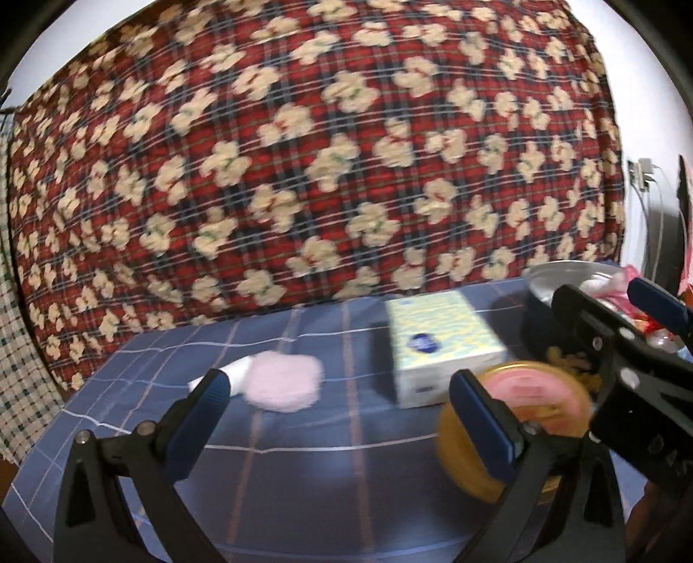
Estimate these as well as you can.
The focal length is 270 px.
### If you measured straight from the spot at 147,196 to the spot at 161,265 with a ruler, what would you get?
0.123 metres

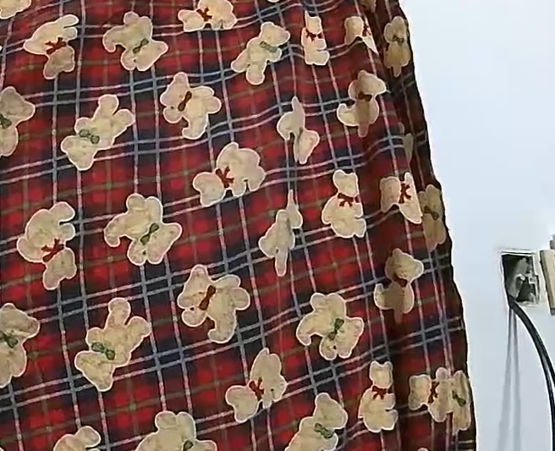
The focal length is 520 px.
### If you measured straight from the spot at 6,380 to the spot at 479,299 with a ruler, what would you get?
0.564 metres

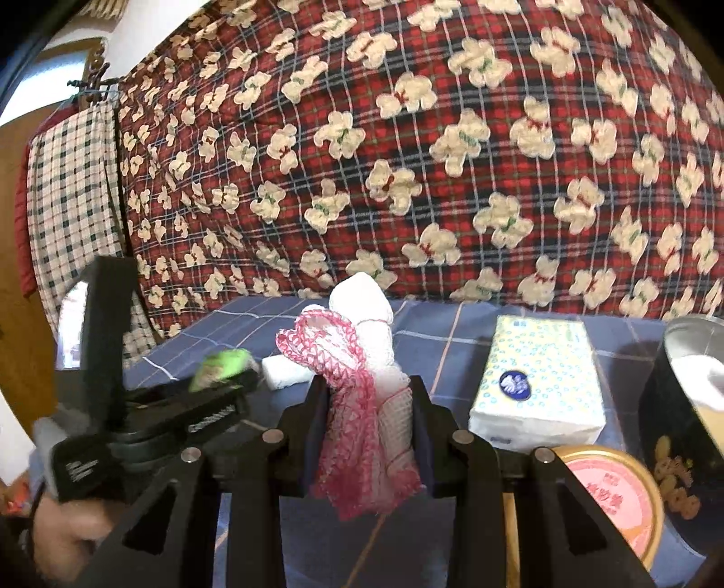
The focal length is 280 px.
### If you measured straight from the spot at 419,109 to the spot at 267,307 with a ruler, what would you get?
0.402 metres

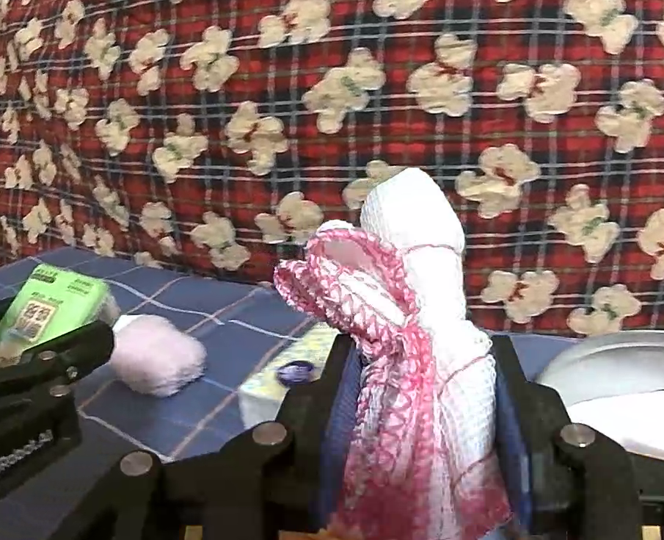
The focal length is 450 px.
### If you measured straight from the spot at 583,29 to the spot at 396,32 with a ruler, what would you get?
0.179 metres

